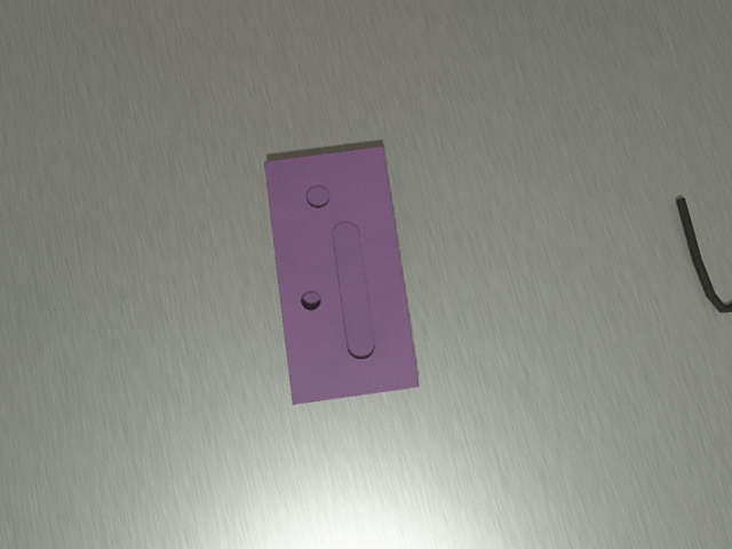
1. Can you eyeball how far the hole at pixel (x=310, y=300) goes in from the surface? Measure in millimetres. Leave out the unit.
11
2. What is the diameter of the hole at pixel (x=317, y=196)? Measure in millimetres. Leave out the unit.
15
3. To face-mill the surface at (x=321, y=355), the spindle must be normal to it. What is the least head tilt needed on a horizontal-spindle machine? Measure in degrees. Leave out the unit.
90
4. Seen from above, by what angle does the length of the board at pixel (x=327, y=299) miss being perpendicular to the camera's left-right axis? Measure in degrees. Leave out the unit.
10
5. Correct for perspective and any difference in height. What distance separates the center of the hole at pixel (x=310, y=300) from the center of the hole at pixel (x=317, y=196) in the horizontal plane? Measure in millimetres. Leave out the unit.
67
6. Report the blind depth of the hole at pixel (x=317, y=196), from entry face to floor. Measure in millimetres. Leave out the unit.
5
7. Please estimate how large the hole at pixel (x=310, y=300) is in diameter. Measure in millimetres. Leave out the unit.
13
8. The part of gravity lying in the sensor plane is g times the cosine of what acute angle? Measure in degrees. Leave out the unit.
79
